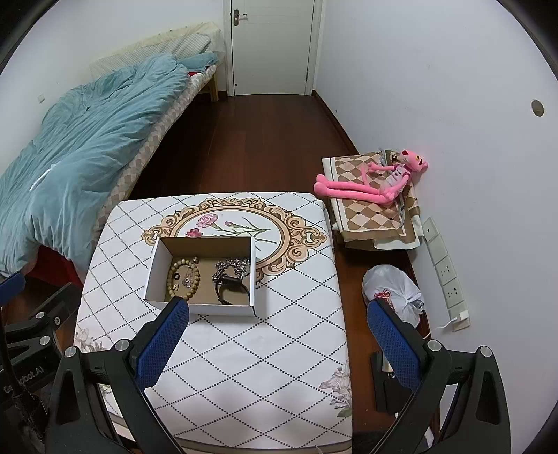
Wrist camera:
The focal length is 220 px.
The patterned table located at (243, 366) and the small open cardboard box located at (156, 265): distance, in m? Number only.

0.225

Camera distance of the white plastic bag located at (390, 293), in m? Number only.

0.659

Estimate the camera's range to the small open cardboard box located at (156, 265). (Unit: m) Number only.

0.333

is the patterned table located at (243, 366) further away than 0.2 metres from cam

Yes.

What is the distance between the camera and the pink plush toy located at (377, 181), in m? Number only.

0.882

